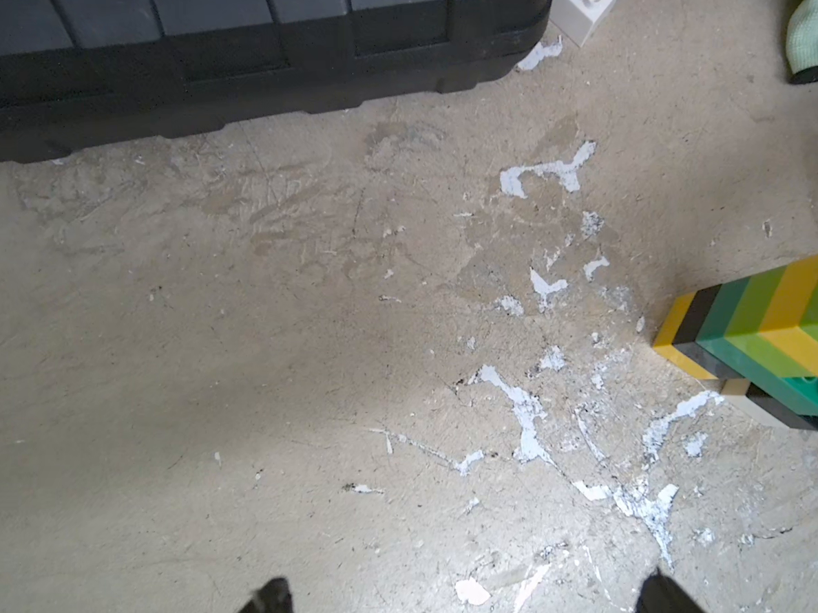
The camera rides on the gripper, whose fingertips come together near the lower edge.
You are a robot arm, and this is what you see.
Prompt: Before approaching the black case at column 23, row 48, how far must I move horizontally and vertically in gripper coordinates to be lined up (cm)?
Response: Move the gripper 15.1 centimeters to the left and 10.1 centimeters up.

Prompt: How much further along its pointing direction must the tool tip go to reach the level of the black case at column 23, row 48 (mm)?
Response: Still 117 millimeters.

